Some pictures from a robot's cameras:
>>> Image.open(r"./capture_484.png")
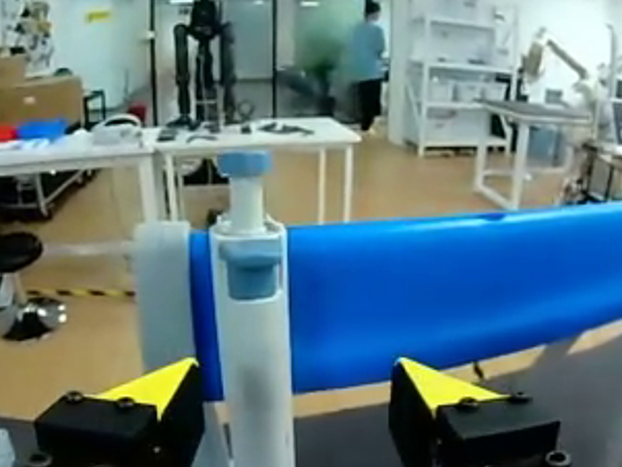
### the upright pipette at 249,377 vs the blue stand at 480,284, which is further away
the blue stand

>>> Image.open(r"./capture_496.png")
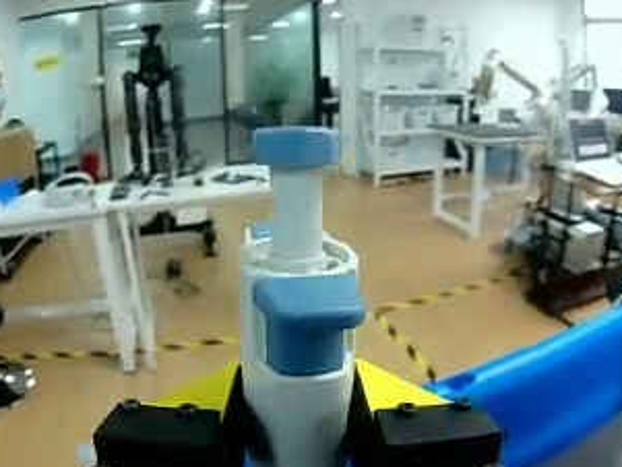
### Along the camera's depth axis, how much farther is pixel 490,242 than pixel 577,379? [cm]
278.4 centimetres

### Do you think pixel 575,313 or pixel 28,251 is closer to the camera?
pixel 575,313

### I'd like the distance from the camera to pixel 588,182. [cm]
161.8 centimetres

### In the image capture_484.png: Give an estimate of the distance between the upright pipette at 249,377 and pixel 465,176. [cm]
394.6 centimetres

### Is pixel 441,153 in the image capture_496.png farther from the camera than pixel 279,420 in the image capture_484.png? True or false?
true

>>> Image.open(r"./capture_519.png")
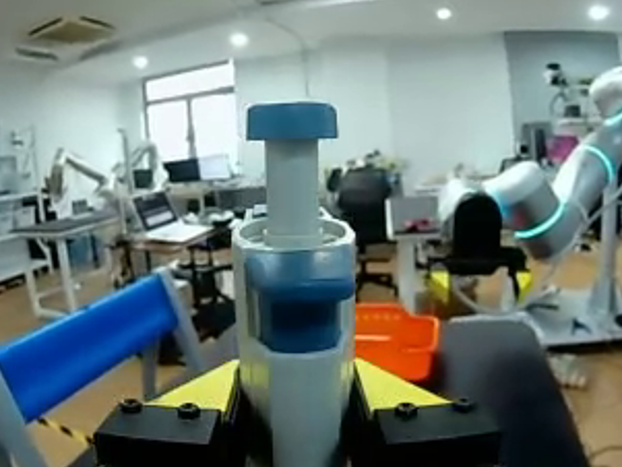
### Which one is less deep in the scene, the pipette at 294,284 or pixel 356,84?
the pipette at 294,284

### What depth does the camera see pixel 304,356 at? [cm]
7.7 centimetres

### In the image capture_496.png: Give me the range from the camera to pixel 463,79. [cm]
462.4 centimetres

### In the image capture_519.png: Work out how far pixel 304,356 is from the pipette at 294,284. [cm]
1.4 centimetres

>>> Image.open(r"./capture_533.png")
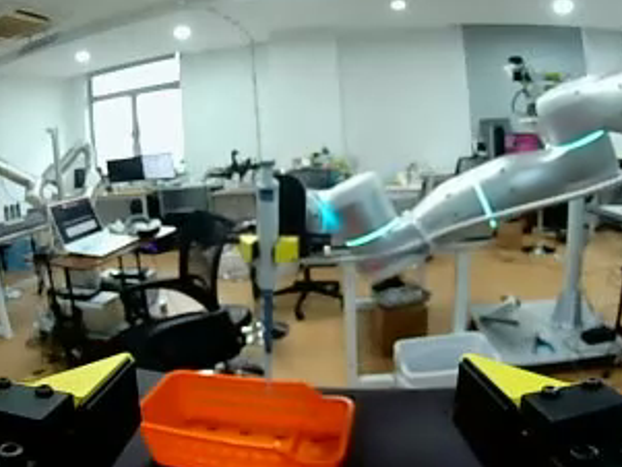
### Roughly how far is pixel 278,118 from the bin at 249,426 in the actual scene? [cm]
490.5 centimetres

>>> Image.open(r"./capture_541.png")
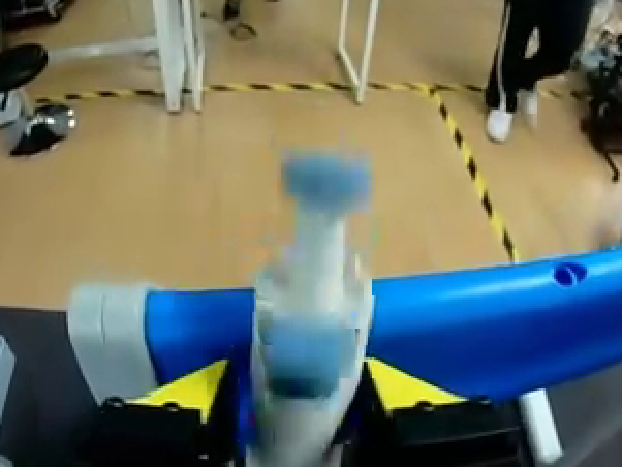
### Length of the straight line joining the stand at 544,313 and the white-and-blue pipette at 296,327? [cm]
9.1 centimetres

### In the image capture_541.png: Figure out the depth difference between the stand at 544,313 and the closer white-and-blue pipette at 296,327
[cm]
4.3 centimetres

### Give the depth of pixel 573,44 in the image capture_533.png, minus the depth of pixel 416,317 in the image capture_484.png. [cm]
439.0 centimetres

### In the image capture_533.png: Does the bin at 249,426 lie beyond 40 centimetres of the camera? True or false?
true

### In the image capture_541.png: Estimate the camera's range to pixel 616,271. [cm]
13.0 centimetres

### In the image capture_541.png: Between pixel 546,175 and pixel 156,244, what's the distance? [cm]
157.6 centimetres

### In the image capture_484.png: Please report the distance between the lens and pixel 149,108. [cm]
537.5 centimetres

